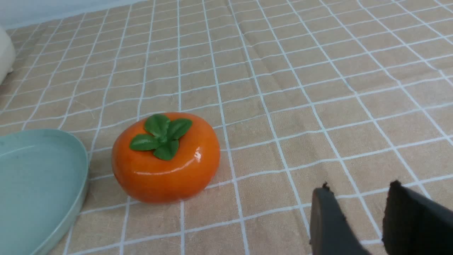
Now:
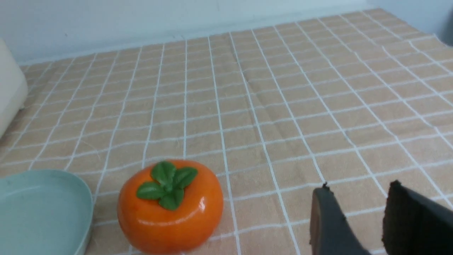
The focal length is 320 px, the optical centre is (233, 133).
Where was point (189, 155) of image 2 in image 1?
[185, 110]
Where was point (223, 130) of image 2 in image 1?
[219, 84]
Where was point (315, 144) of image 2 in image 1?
[315, 93]
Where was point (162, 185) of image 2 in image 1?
[156, 137]
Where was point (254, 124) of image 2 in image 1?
[251, 77]
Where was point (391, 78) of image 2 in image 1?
[394, 23]
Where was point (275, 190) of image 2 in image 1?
[273, 139]
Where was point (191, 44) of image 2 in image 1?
[183, 0]
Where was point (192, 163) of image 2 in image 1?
[187, 115]
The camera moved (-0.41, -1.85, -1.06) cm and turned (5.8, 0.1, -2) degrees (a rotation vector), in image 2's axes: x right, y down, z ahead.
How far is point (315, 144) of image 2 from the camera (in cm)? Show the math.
Same point in image 1: (315, 93)
Lens distortion: small
Corrected for the turn = (315, 93) rotated by (-5.8, -0.1, 2) degrees = (315, 128)
Shift in y = 128 − 144 = -16 px
Pixels from centre = 128 − 133 = -5 px
Depth = (focal length × move down − pixels from centre × move ahead) / shift = (320 × (-1.85) − (-5) × (-1.06)) / (-16) = (-592 − 5.3) / (-16) = -597.3 / (-16) = 37.3 cm
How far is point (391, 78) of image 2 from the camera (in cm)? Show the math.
Same point in image 1: (394, 23)
Lens distortion: small
Corrected for the turn = (394, 23) rotated by (-5.8, -0.1, 2) degrees = (392, 64)
Shift in y = 64 − 78 = -14 px
Pixels from centre = 64 − 133 = -69 px
Depth = (focal length × move down − pixels from centre × move ahead) / shift = (320 × (-1.85) − (-69) × (-1.06)) / (-14) = (-592 − 73.14) / (-14) = -665.14 / (-14) = 47.5 cm
